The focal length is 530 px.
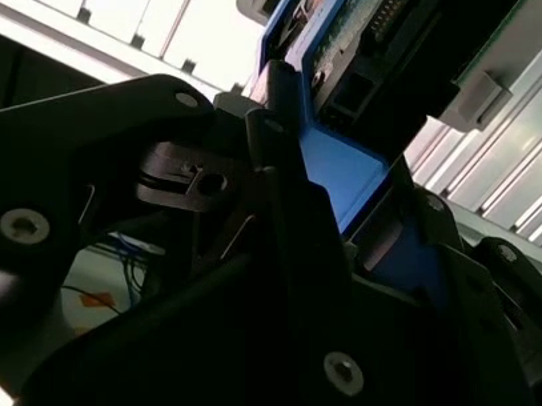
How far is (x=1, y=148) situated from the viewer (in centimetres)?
8.1

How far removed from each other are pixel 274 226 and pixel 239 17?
0.31 meters

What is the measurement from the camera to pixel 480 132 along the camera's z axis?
411mm

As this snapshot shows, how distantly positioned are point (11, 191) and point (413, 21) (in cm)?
9.2

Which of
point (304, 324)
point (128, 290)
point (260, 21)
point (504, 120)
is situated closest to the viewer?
point (304, 324)

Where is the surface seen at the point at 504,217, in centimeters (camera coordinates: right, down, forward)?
(20.6, 1.3, 46.0)

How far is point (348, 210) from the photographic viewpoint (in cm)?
14.4

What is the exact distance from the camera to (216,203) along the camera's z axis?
118 millimetres

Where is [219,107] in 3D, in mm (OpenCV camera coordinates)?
(-12, -23, 126)

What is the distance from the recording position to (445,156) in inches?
16.72

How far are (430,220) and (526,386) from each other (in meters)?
0.04

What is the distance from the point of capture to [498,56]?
367 mm

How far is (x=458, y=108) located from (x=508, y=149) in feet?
0.23

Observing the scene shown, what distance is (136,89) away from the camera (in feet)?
0.36

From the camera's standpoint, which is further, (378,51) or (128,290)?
(128,290)

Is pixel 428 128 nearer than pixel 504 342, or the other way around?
pixel 504 342

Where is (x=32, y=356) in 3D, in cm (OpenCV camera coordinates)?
(-3.0, 1.9, 6.9)

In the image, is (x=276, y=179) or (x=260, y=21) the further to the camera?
(x=260, y=21)

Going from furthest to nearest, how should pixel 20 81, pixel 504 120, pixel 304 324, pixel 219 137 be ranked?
pixel 20 81, pixel 504 120, pixel 219 137, pixel 304 324

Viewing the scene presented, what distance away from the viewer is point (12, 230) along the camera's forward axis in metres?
0.07

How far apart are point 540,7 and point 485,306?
33.4cm

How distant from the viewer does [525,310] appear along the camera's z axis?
0.357ft

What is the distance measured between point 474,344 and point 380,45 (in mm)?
74
